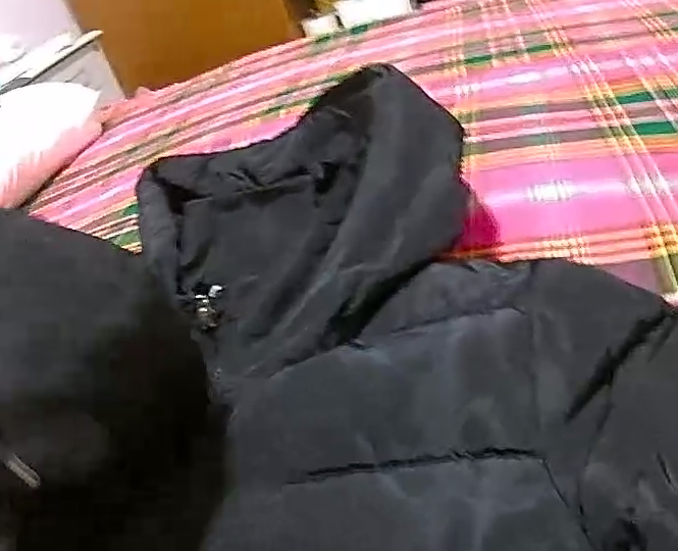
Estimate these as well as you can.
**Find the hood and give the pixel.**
<339, 207>

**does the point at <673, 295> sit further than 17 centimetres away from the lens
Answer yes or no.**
Yes

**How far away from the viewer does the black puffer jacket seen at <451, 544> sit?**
20 centimetres

